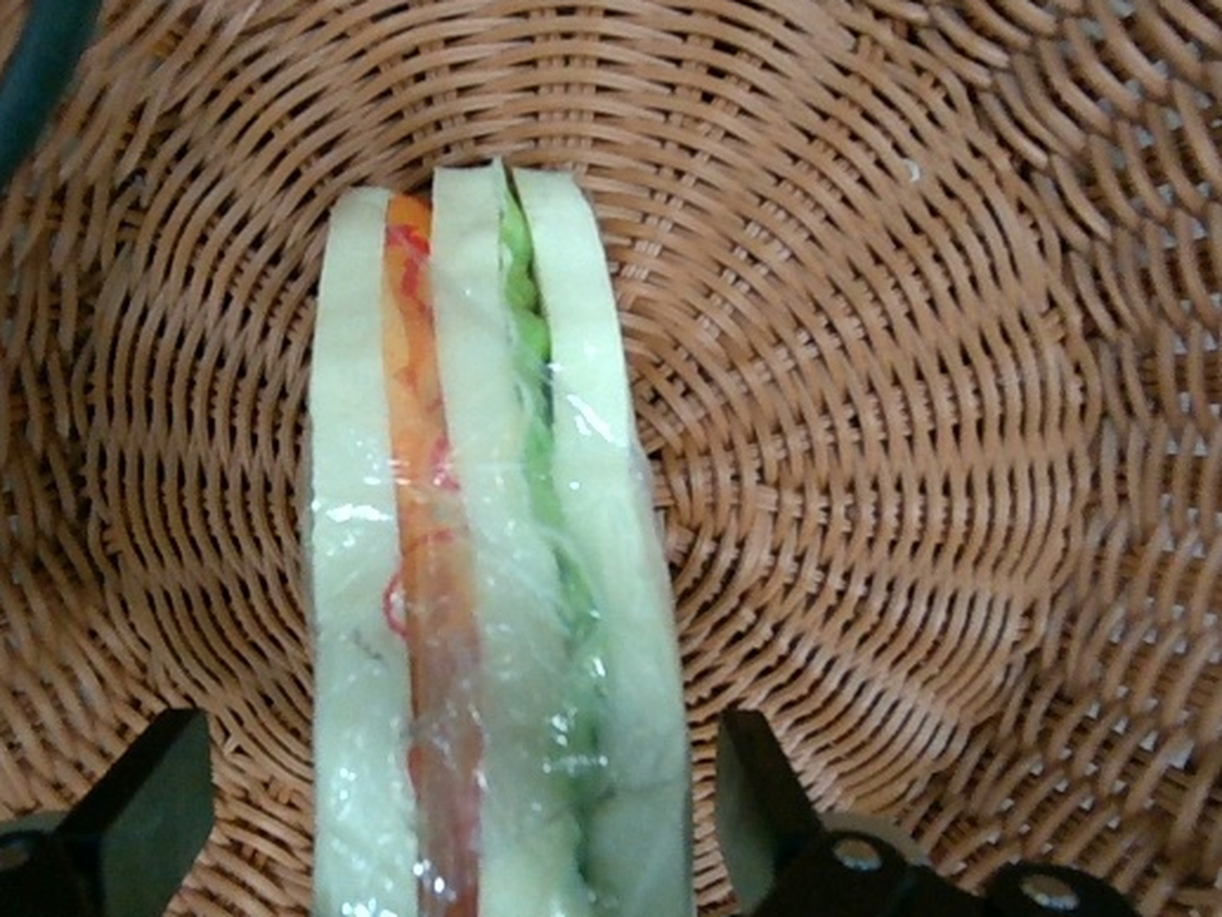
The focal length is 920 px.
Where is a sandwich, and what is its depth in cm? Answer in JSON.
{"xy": [485, 566], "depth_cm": 12.8}
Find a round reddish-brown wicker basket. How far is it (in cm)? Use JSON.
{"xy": [885, 329], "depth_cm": 18.4}
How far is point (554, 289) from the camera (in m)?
0.15
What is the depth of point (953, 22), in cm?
16.5
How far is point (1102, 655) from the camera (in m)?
0.19
